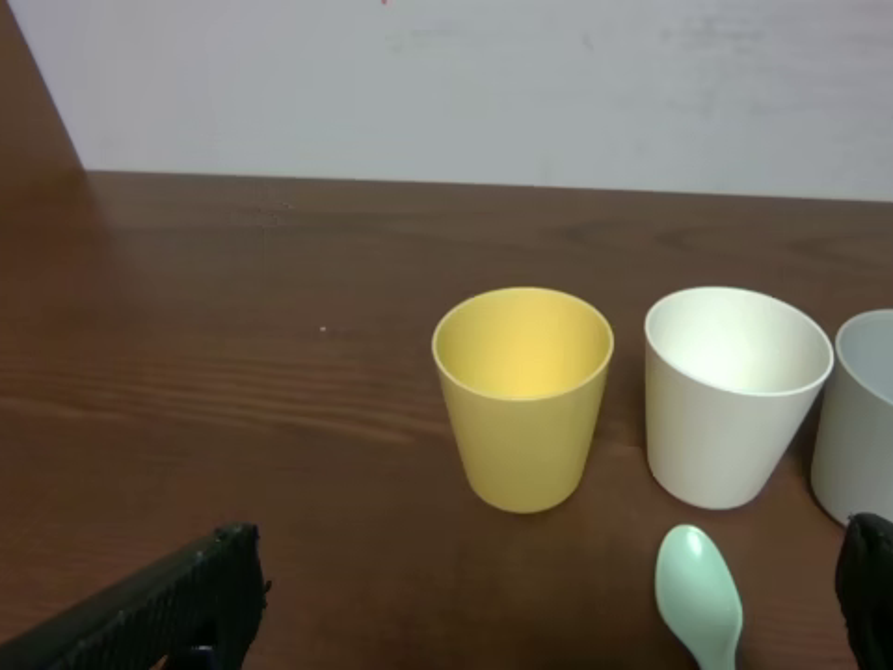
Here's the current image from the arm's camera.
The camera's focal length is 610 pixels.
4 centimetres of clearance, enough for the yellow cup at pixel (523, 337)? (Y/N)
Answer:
N.
